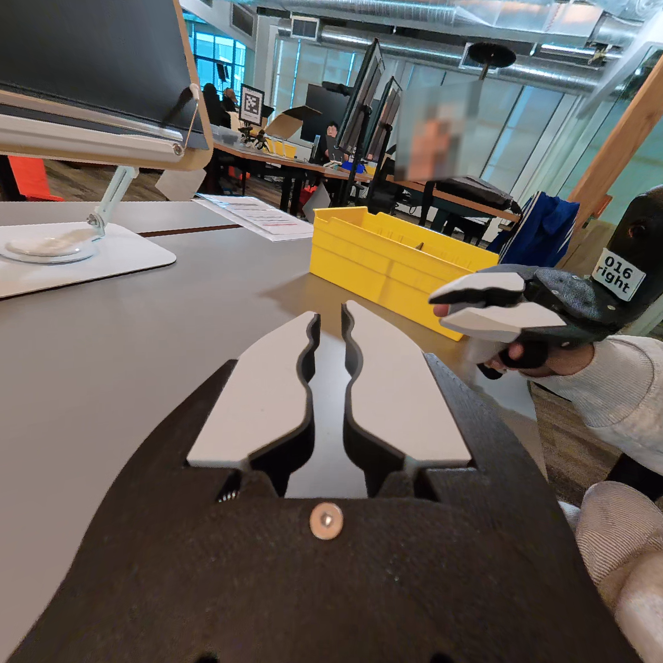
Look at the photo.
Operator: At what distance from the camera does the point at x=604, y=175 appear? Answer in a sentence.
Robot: The camera is separated from the point at x=604, y=175 by 2.03 m.
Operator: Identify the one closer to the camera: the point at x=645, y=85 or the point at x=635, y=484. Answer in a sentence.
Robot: Out of the point at x=645, y=85 and the point at x=635, y=484, closest to the camera is the point at x=635, y=484.
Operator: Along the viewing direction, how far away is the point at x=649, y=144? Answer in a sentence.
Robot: The point at x=649, y=144 appears at a camera distance of 4.32 m.
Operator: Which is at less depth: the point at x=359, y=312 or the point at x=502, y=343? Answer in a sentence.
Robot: Of the two, the point at x=359, y=312 and the point at x=502, y=343, the one nearest the camera is the point at x=359, y=312.
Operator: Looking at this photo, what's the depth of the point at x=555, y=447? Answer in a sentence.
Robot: The distance between the camera and the point at x=555, y=447 comes out to 1.42 m.
